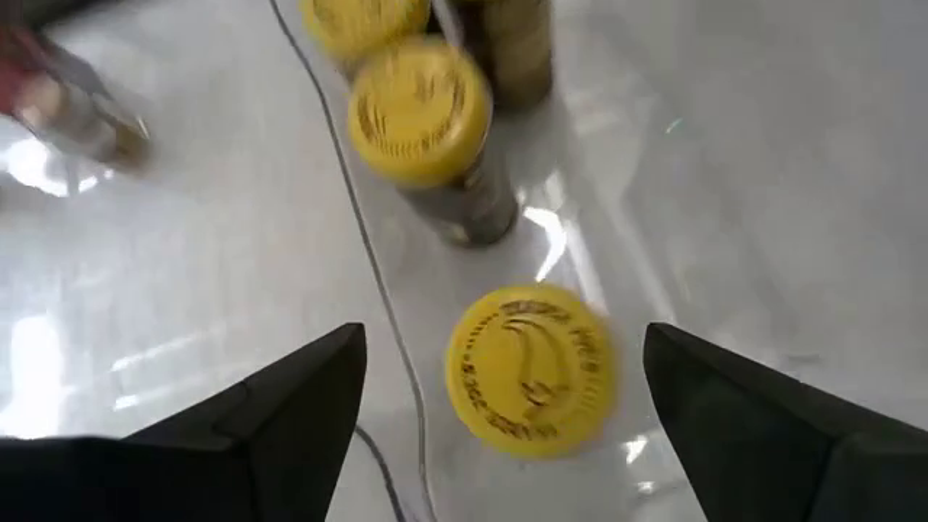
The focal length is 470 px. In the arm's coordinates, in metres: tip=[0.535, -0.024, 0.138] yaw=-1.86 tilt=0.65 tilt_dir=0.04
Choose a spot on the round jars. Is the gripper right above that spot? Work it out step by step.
Round jars: pixel (529, 369)
Spot straight below the gripper: (524, 354)
Error right in the picture ≈ 0.001 m
Error up in the picture ≈ -0.004 m
Picture right, in the arm's axes = (cos(yaw), sin(yaw)) = (cos(-1.86), sin(-1.86)) = (-0.285, -0.958)
Picture up, in the arm's axes = (-sin(yaw), cos(yaw)) = (0.958, -0.285)
Move = error right × picture right + error up × picture up = 0.001 × (-0.285, -0.958) + (-0.004) × (0.958, -0.285) = (-0.004, 0.000) m
New position = tip + move = (0.535, -0.024) + (-0.004, 0.000) = (0.531, -0.024) m
Distance to move = √((-0.004)² + 0.000²) = 0.004 m
Lined up (within 0.02 m)? 0.004 < 0.02, so yes
